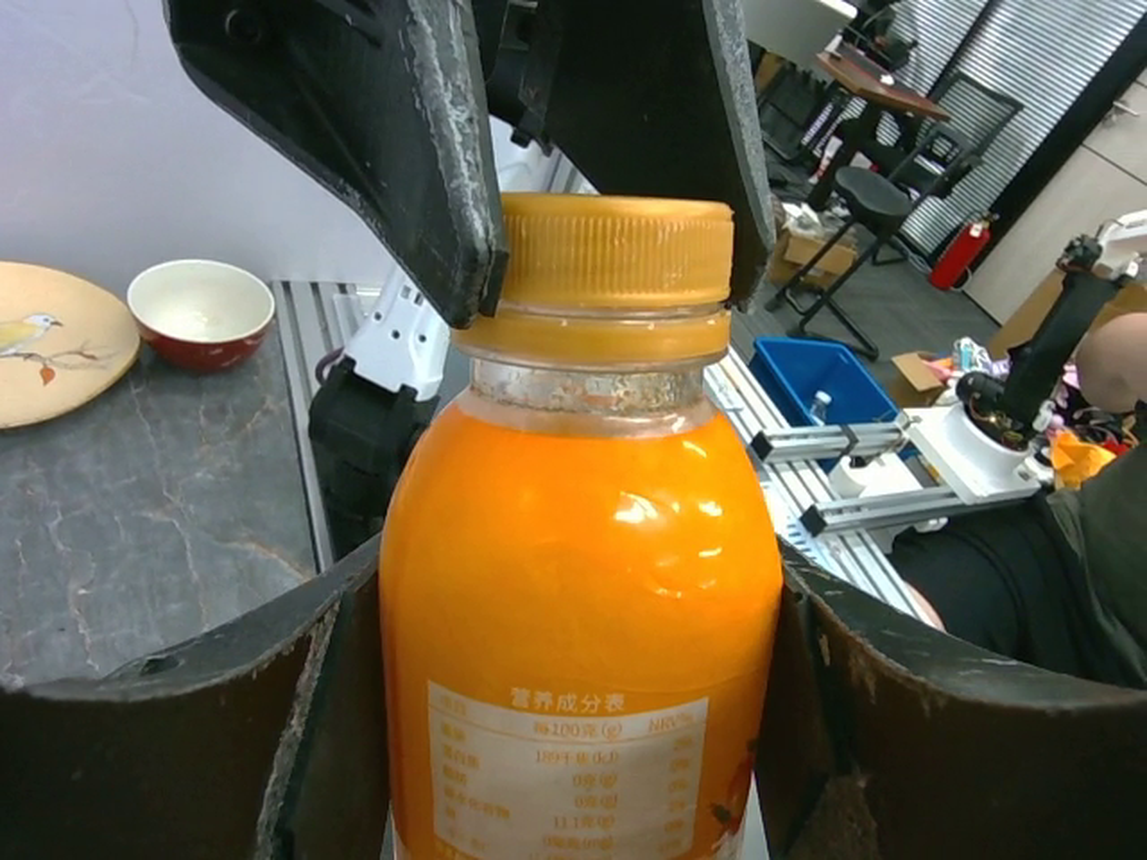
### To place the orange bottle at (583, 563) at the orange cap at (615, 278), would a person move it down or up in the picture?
up

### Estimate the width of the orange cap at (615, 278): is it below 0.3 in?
no

